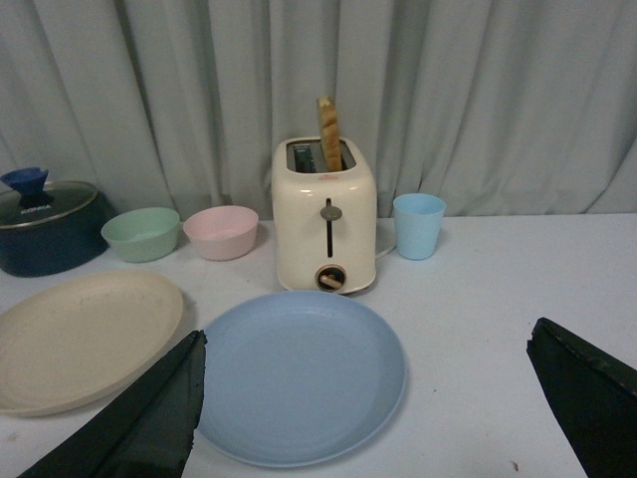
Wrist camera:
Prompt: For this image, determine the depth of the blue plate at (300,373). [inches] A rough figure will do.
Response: 16in.

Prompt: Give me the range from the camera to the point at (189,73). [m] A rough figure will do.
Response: 0.57m.

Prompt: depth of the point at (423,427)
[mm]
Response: 365mm.

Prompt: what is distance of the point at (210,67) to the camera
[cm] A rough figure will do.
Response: 58cm.

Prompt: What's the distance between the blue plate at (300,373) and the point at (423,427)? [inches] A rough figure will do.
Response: 5in.

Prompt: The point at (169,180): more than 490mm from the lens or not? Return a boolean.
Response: True

